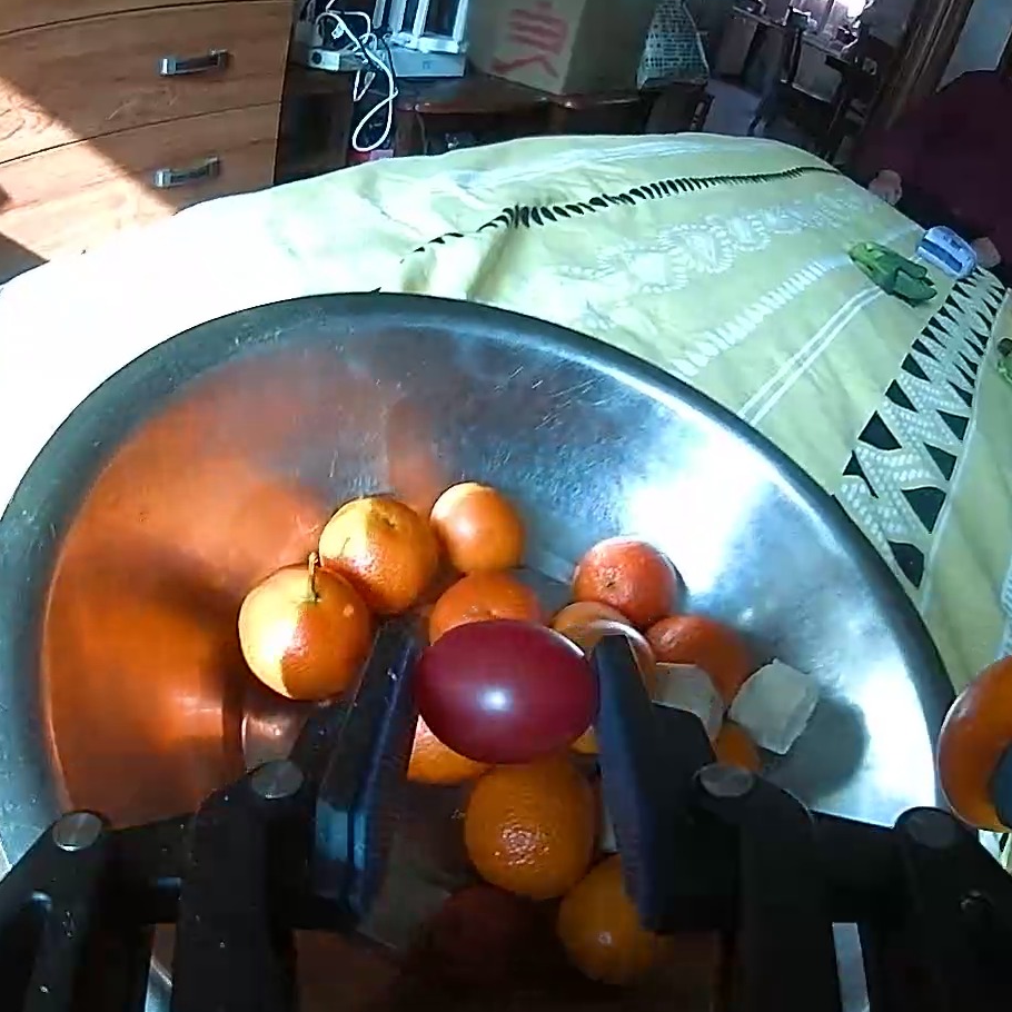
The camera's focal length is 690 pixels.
1. The wooden dresser would fall on which page of a book spread, right or left, if the image is printed as-is?
left
2. Which way, left or right in the camera's view, would the red fruit at (504, 692) move if kicked on the side turned away from the wooden dresser?
left
3. If a robot cleared objects in order of distance from the camera, nearest first, would the wooden dresser be cleared before the red fruit at (504, 692)?
no
4. To touch the red fruit at (504, 692), would the camera have to travel farther than the wooden dresser is from it?
no
5. Imagine arms parked at each side of the frame. Which arm, left or right, would need to stretch less to reach the yellow patterned cover at (736, 260)?
right
